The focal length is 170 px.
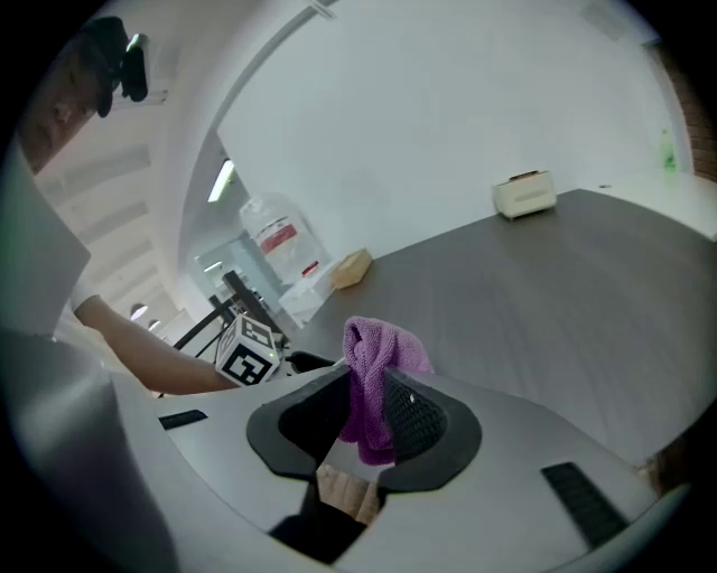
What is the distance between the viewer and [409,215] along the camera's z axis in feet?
2.271

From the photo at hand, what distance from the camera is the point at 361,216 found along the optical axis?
76.0cm

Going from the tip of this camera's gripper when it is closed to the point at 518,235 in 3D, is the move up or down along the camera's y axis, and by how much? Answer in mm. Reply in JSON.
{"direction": "up", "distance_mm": 185}

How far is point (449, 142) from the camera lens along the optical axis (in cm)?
48.8

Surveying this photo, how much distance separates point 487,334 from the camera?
0.215m

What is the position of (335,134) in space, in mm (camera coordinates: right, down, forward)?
(-127, -650, 592)

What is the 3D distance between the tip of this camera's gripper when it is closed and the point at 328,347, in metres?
0.319

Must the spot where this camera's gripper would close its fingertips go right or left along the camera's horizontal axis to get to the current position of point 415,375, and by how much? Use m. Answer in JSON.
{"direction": "right", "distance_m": 0.036}

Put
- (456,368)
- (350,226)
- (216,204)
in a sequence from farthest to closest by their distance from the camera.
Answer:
1. (216,204)
2. (350,226)
3. (456,368)

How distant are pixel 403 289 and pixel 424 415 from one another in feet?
1.337

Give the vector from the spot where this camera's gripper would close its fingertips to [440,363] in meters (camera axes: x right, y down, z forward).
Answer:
(0.119, 0.065, 0.115)

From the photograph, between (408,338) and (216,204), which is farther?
(216,204)

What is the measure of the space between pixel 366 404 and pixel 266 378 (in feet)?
0.505

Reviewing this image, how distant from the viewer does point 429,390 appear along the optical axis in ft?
0.227

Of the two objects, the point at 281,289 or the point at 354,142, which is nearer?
the point at 354,142

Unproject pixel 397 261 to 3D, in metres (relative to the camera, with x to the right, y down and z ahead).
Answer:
(0.131, -0.086, 0.667)

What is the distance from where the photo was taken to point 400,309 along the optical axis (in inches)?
15.22

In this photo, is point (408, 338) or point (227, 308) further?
point (227, 308)

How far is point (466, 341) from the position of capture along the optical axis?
0.743ft

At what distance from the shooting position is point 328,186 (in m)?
0.727

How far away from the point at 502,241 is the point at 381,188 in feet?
1.677

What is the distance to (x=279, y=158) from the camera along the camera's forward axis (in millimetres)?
712

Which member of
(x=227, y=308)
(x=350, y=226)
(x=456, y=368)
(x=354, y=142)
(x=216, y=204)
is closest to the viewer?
(x=456, y=368)

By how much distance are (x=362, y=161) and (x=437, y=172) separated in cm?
31.5

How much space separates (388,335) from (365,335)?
16mm

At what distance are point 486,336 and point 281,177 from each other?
1.058 metres

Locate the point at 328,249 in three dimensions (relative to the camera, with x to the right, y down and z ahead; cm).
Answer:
(-19.6, -18.6, 90.5)
